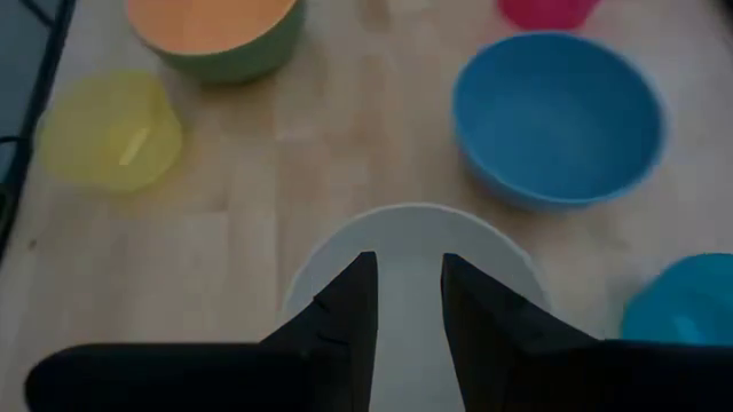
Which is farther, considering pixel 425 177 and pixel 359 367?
pixel 425 177

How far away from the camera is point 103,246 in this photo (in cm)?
32.8

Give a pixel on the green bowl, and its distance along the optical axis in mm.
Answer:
(235,57), 332 mm

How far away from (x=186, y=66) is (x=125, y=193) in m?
0.132

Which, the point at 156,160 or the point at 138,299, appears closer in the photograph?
the point at 138,299

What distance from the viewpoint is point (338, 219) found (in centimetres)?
32.6

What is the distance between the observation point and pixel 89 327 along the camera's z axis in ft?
0.989

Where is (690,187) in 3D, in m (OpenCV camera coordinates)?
(0.277, -0.018, 0.319)

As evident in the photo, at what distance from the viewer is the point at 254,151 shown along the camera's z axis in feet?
1.173

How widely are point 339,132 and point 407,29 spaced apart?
150 millimetres

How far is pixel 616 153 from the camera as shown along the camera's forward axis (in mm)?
278

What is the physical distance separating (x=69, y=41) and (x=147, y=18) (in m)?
0.155

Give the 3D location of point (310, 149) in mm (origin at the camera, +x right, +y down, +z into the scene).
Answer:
(-56, -56, 355)

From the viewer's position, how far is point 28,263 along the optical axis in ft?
1.070

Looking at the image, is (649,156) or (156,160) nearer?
(649,156)

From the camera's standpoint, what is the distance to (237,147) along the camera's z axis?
0.361m

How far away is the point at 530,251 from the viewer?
0.306 m

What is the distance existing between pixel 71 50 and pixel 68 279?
10.85 inches
